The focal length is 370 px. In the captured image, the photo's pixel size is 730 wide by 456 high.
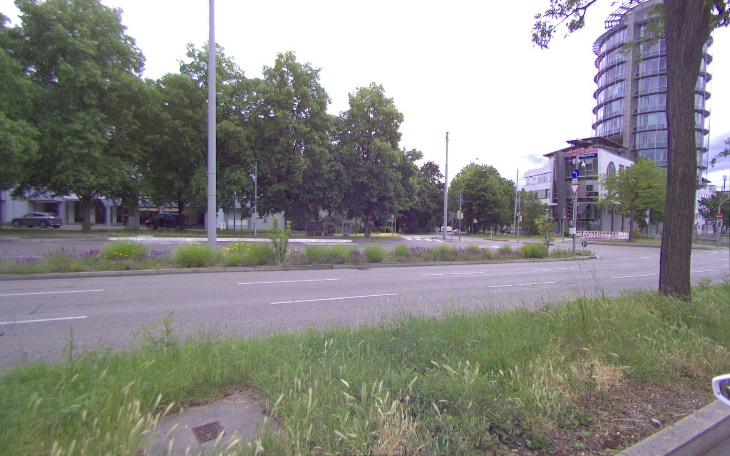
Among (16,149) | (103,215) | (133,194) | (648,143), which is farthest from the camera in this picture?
(648,143)

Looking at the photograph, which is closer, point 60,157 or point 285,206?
point 60,157

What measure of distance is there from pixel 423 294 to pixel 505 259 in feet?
40.7

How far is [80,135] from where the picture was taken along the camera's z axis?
25257mm

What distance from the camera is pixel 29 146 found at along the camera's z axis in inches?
786

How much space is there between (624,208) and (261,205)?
2083 inches

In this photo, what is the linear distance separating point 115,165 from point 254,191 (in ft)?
35.4

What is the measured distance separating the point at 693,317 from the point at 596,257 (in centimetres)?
1987

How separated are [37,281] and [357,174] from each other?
27.1m

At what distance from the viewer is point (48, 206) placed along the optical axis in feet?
155

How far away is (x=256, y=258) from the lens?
13806 mm

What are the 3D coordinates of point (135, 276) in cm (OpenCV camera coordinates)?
(-670, 125, 1080)

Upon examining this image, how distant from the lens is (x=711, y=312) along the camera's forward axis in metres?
5.49

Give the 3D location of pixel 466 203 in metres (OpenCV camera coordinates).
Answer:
(16.91, -4.46, 64.16)

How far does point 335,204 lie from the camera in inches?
1393

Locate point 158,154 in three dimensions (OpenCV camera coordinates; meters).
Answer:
(-16.57, -5.79, 29.69)

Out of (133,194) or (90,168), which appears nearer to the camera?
(90,168)

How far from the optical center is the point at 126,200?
96.7 ft

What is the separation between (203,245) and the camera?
13.2 meters

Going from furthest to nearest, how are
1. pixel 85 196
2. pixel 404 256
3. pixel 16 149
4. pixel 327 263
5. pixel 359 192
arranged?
1. pixel 359 192
2. pixel 85 196
3. pixel 16 149
4. pixel 404 256
5. pixel 327 263

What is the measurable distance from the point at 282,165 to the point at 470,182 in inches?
1525

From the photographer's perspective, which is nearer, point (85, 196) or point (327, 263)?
point (327, 263)

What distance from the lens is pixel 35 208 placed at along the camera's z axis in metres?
45.7
